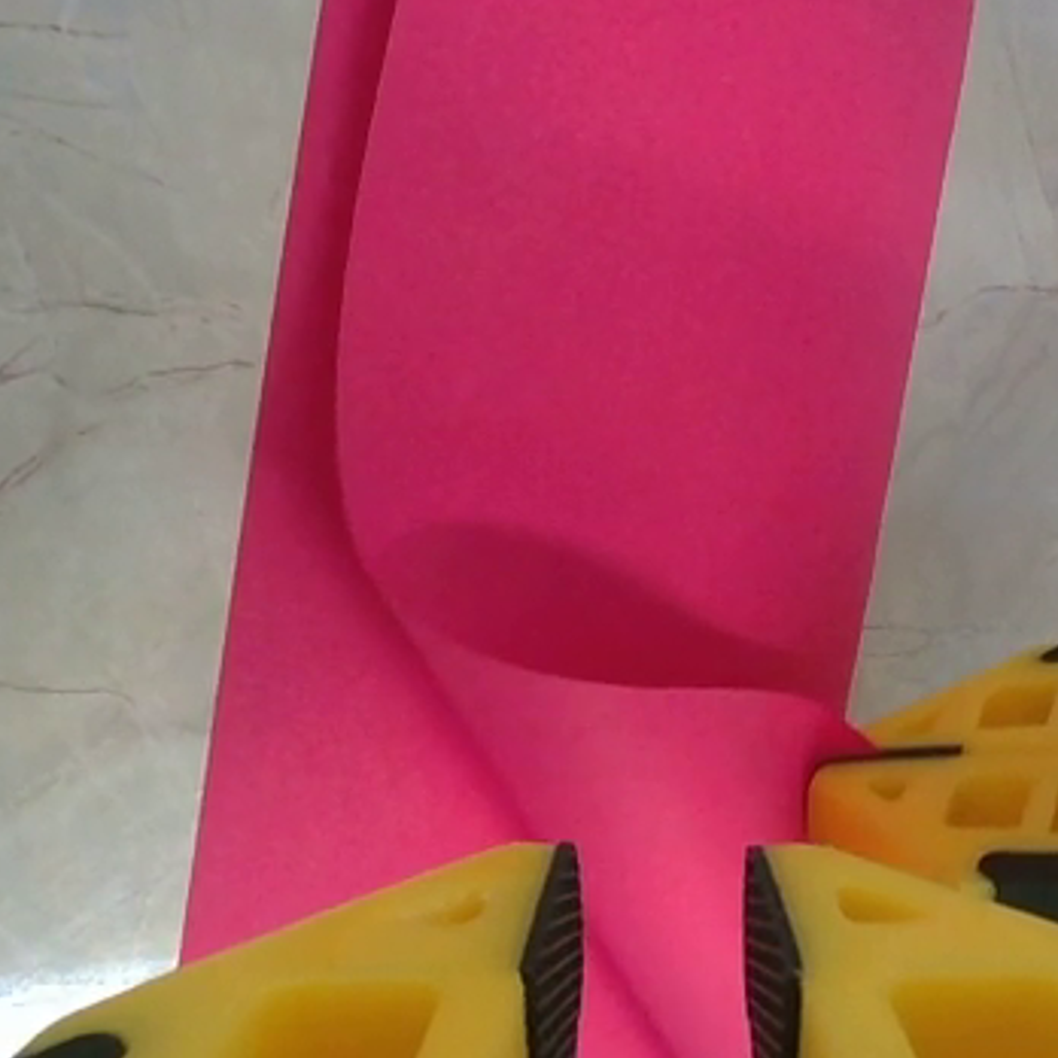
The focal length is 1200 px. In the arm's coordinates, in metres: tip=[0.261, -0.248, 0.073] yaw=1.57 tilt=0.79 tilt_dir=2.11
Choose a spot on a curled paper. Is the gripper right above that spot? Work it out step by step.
Curled paper: pixel (606, 269)
Going straight down, the gripper lands at: (337, 738)
Offset right in the picture ≈ 0.037 m
Offset up in the picture ≈ 0.053 m
Picture right, in the arm's axes = (cos(yaw), sin(yaw)) = (cos(1.57), sin(1.57)) = (0.001, 1.000)
Picture up, in the arm's axes = (-sin(yaw), cos(yaw)) = (-1.000, 0.001)
Move = offset right · picture right + offset up · picture up = 0.037 · (0.001, 1.000) + 0.053 · (-1.000, 0.001) = (-0.053, 0.037) m
Goal = tip + move = (0.261, -0.248) + (-0.053, 0.037) = (0.208, -0.211) m
Distance to move = √((-0.053)² + 0.037²) = 0.065 m
Lined up (within 0.02 m)? 0.065 ≥ 0.02, so no
